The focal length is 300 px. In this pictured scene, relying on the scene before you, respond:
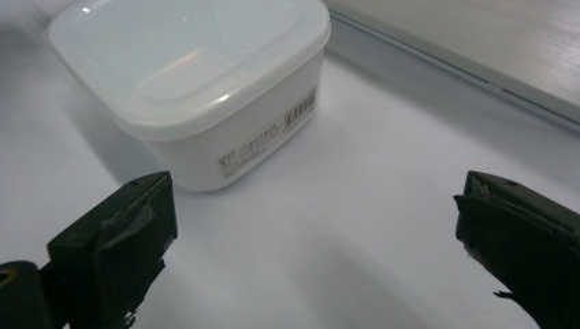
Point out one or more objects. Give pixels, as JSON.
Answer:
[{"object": "barcode-labelled container", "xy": [190, 82]}]

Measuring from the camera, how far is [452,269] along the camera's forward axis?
13.9 centimetres

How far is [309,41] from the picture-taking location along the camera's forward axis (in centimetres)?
13.6

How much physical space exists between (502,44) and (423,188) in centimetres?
12.4

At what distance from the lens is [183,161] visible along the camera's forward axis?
0.139 meters

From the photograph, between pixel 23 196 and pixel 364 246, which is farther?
pixel 23 196

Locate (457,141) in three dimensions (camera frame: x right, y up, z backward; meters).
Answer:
(0.101, 0.013, -0.178)

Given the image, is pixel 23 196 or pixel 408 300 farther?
pixel 23 196

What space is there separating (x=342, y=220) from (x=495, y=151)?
0.333 feet

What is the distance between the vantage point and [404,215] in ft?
0.509

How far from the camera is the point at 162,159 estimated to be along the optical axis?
0.144m

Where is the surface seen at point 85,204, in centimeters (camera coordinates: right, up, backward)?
(-11.6, -2.3, -16.8)

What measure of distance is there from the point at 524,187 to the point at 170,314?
14.5cm

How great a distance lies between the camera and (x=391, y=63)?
0.218m

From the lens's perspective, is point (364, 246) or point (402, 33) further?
point (402, 33)

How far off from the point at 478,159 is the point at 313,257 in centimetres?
11.1

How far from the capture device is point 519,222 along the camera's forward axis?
6.8 cm

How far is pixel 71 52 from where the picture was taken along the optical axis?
14.1 centimetres
